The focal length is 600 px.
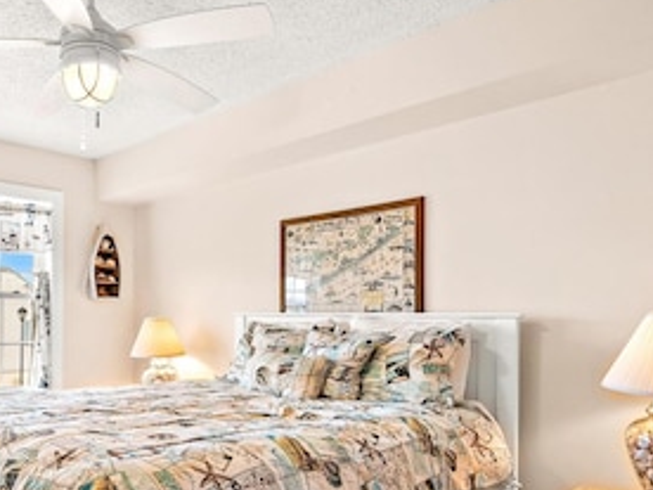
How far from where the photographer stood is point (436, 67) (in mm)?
3122

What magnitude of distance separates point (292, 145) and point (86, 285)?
7.03 ft

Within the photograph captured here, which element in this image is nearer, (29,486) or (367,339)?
(29,486)

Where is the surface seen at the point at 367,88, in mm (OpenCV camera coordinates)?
(148, -769, 3314)

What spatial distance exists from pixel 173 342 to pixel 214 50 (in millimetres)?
2193

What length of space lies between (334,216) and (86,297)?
218 centimetres

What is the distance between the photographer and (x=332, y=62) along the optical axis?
11.1 ft

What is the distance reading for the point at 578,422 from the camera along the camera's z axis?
3027 millimetres

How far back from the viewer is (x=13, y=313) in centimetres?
417

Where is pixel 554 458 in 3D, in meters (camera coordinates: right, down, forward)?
(0.99, 1.00, 3.05)

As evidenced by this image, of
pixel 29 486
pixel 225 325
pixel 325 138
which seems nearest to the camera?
pixel 29 486

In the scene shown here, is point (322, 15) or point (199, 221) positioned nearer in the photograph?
point (322, 15)

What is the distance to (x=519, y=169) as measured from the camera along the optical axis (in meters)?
3.31

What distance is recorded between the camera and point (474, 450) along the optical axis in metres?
2.64

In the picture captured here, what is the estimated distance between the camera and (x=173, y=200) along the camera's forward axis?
481 cm

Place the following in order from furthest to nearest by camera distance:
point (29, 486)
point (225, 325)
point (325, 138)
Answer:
point (225, 325) > point (325, 138) > point (29, 486)

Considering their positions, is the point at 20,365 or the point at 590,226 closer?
the point at 590,226

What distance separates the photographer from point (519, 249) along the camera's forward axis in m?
3.27

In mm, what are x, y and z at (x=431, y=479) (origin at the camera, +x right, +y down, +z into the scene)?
(361, 877, 2323)

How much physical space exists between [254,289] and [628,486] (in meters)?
2.31

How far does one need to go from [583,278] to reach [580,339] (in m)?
0.27

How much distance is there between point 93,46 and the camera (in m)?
2.06

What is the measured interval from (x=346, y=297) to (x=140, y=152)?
6.35 ft
